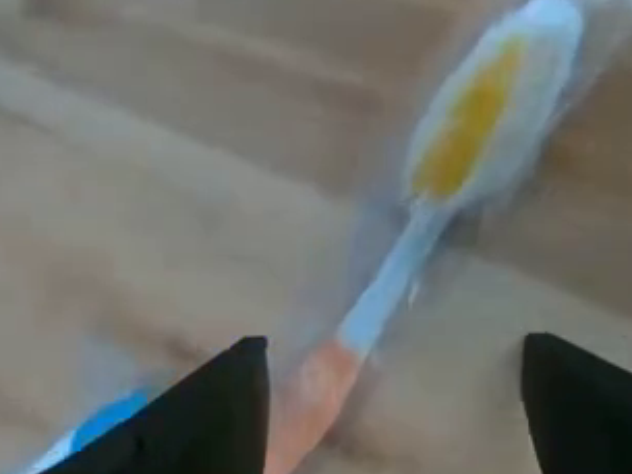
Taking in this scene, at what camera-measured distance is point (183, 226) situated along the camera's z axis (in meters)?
0.126

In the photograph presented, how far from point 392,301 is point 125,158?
0.055 m

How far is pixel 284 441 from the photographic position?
140 mm

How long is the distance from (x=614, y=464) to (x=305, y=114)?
6.7 centimetres

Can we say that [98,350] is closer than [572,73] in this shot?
No

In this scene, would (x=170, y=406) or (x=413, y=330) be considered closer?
(x=170, y=406)

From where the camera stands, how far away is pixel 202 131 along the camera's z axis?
0.382 ft

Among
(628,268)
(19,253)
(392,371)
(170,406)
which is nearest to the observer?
(170,406)

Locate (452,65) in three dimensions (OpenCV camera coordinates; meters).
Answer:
(0.020, -0.025, 0.097)

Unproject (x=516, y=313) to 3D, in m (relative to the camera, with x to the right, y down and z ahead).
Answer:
(0.033, 0.013, 0.109)

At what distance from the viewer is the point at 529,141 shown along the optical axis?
97 mm

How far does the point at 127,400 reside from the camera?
5.93 inches

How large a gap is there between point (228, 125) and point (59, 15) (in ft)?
0.116

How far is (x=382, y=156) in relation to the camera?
0.106m

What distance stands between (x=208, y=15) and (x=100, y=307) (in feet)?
0.221

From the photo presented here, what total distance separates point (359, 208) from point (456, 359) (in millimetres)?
32

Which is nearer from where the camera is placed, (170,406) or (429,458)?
(170,406)

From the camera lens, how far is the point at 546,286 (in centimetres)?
10.5

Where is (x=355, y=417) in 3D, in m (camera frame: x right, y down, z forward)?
(0.008, 0.035, 0.130)

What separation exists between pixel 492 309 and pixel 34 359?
0.350 feet

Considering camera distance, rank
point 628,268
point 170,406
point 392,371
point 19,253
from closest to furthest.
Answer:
point 170,406 < point 628,268 < point 392,371 < point 19,253

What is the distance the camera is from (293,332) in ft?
0.417

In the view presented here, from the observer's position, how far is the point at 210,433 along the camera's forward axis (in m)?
0.073
